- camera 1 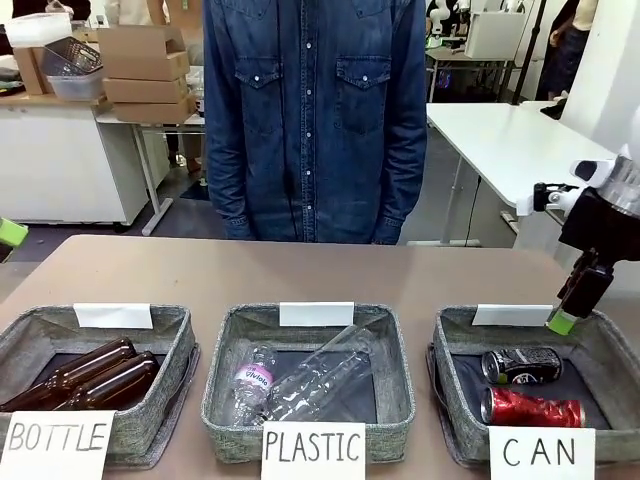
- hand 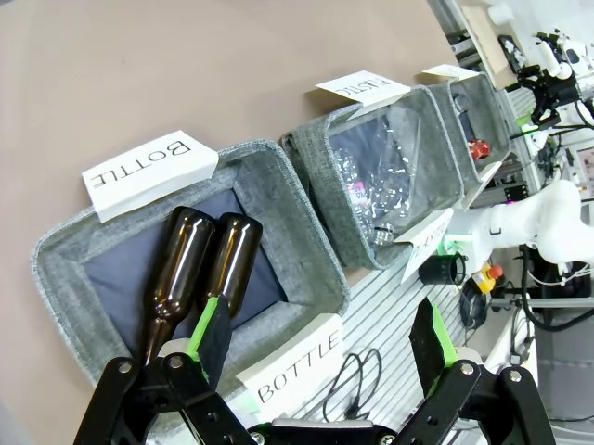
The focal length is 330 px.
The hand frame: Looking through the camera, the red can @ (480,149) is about 70.9 cm away.
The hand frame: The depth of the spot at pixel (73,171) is 30.3 cm.
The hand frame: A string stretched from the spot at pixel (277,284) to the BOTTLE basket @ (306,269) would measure 5.6 cm.
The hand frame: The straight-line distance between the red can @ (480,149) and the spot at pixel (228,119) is 60.1 cm.
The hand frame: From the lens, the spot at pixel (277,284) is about 44.3 cm away.
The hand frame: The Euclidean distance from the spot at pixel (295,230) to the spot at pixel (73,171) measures 26.8 cm.
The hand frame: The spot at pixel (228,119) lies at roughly 41.7 cm from the camera.
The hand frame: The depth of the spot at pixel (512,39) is 156.9 cm.
